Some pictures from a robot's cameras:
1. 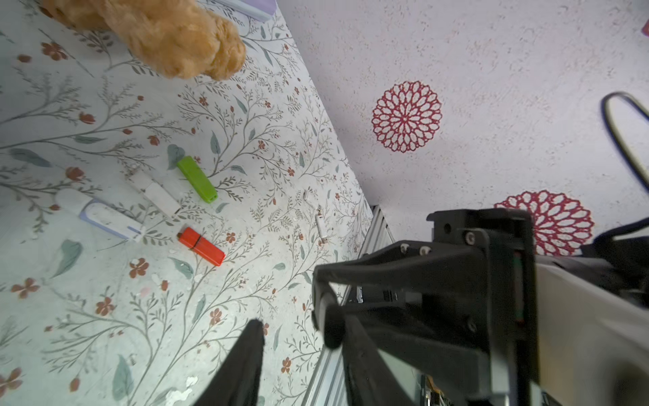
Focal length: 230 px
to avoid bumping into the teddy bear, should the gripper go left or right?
right
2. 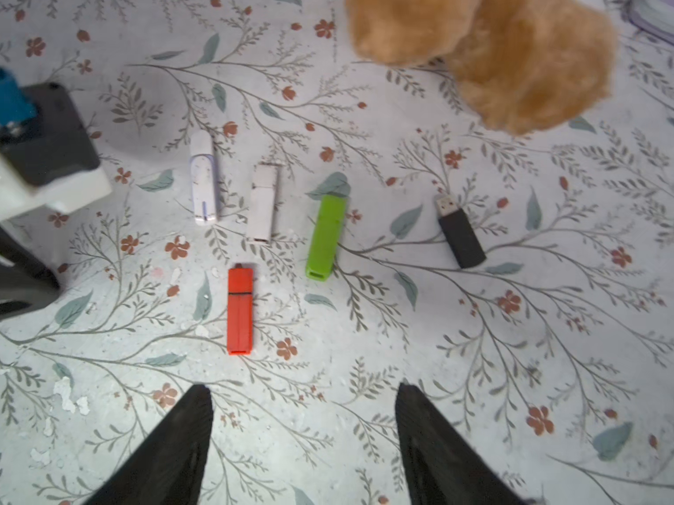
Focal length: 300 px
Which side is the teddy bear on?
right
